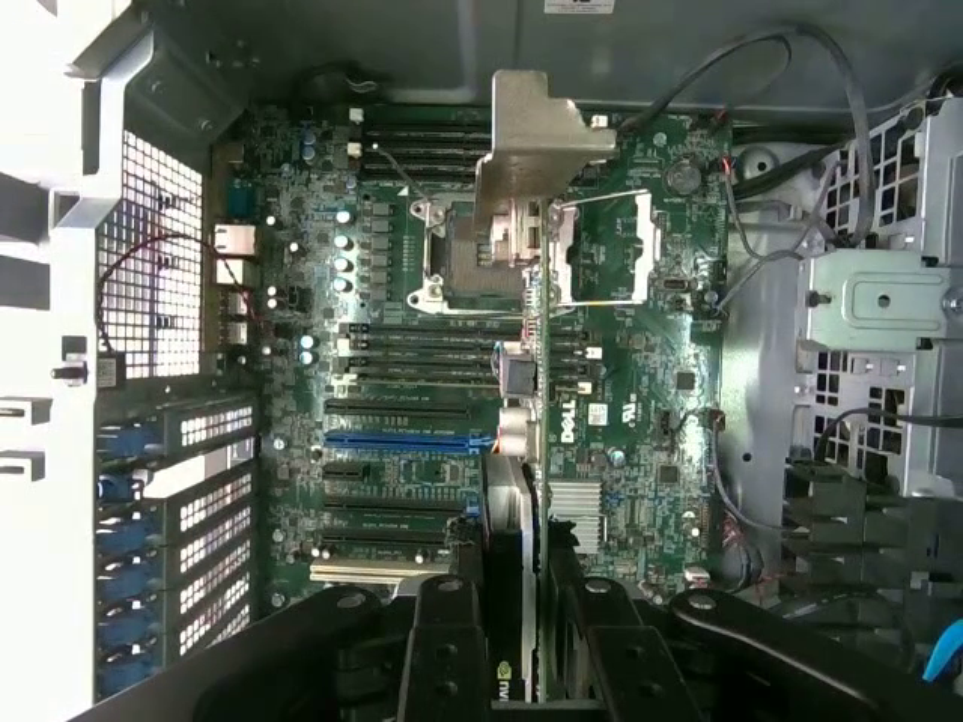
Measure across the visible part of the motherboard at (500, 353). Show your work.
True size ≈ 29.8 cm
Edge pixels: (232, 356), (720, 352)
Size in pixels = √((720 - 232)² + (356 - 352)²) = 488 px
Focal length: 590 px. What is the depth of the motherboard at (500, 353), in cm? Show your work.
Depth = focal length × true size / size in pixels = 590 × 29.8 / 488 = 36.0 cm
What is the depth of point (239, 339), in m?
0.355
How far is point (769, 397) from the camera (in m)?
0.378
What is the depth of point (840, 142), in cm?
36.3
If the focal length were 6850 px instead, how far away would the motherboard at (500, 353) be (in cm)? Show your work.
Depth = focal length × true size / size in pixels = 6850 × 29.8 / 488 = 418.3 cm
